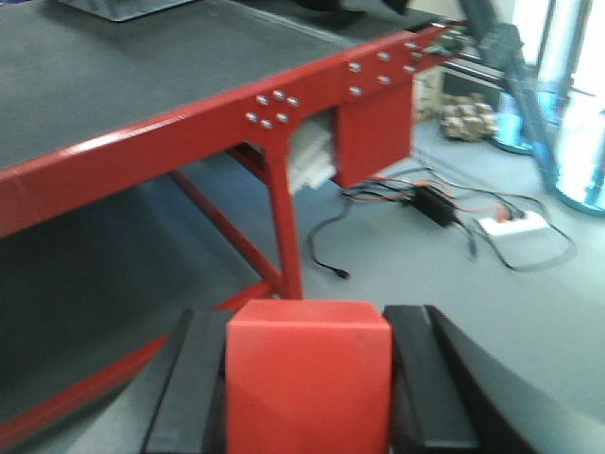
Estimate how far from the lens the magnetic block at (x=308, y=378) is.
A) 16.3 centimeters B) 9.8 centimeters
B
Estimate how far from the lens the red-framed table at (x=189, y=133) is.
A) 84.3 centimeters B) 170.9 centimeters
A
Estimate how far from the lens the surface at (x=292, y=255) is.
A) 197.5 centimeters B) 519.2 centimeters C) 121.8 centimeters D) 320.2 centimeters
C
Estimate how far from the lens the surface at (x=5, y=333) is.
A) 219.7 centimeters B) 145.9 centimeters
B
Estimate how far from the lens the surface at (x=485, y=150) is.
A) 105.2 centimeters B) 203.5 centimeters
B
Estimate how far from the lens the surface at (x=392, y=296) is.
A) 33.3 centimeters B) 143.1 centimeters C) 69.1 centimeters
B
